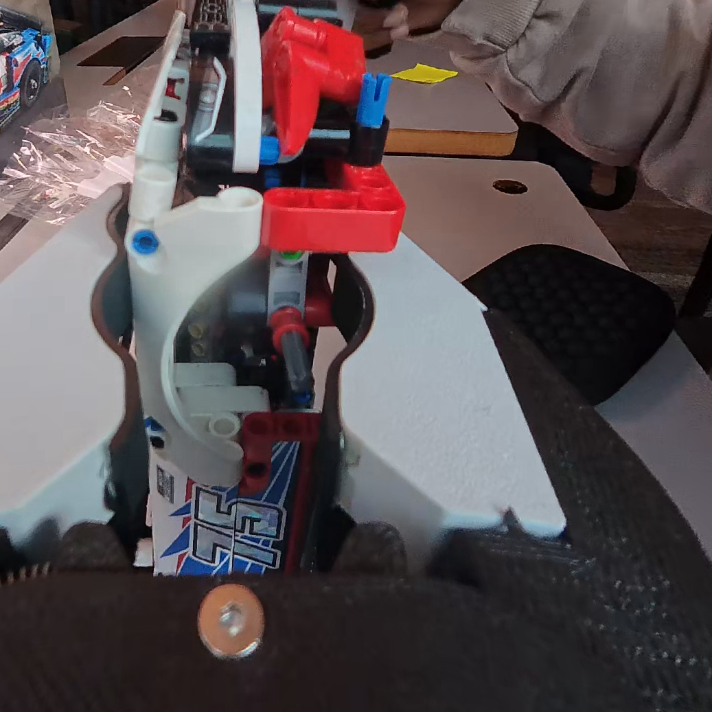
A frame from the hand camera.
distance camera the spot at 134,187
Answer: The spot at 134,187 sits about 3.5 inches away.
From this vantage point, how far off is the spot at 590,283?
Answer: Around 19.2 inches.
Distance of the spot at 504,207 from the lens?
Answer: Maybe 24.3 inches.
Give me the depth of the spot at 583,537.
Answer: It's 2.9 inches away.
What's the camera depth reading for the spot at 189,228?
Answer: Looks like 3.5 inches.
